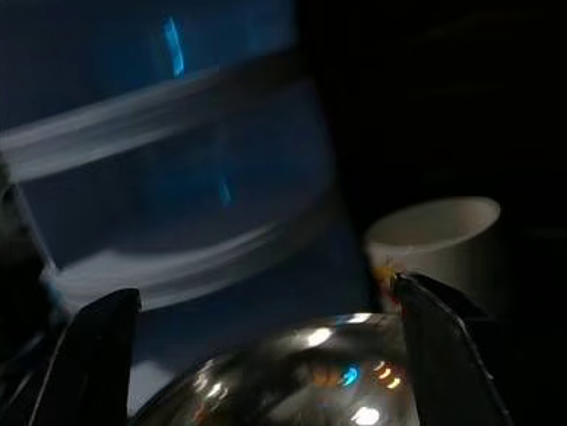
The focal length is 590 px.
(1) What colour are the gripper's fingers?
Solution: The gripper's fingers are black.
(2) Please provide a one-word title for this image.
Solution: Gripper
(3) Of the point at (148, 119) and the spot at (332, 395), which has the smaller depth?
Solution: spot at (332, 395)
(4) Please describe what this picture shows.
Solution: In a dark, blurry scene, two black gripper fingers are positioned around a shiny, rounded metallic object, with a pale cup and a large bluish object with light bands behind them.
